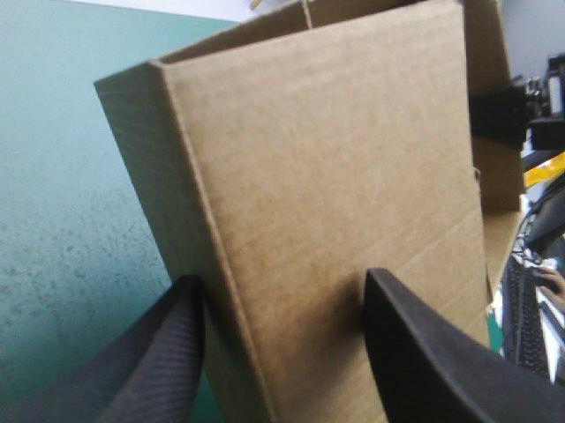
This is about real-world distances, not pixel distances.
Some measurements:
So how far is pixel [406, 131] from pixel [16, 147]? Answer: 15.6 inches
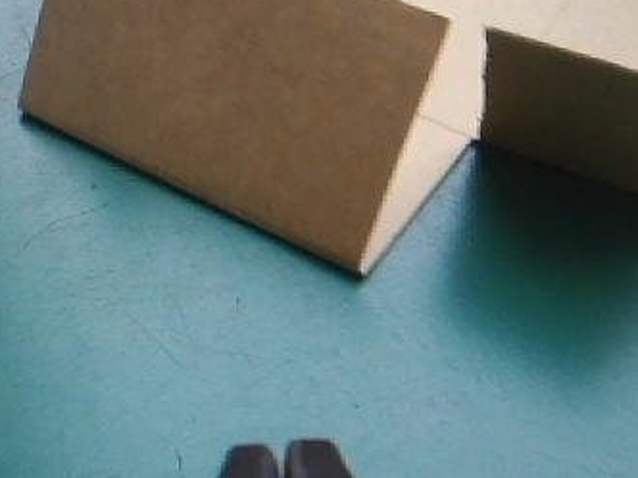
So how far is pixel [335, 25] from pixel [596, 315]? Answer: 5.8 inches
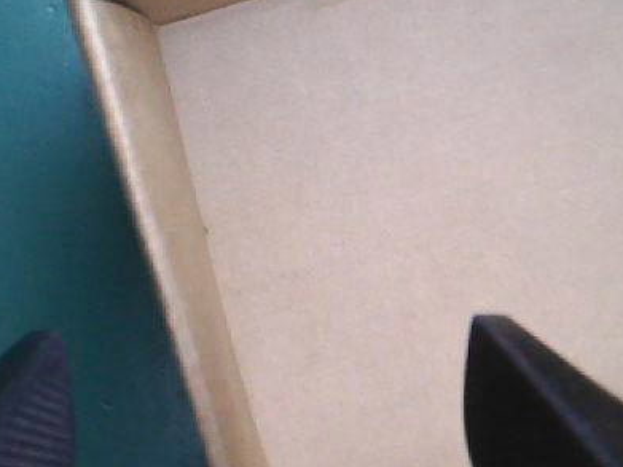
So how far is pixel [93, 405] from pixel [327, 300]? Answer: 3.2 inches
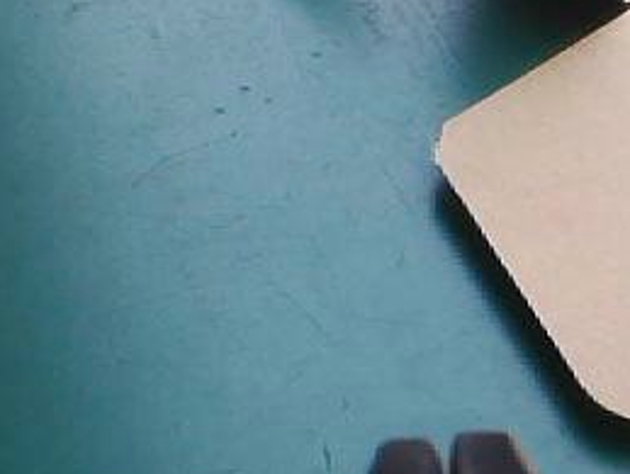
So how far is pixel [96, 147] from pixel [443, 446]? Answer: 6.2 inches
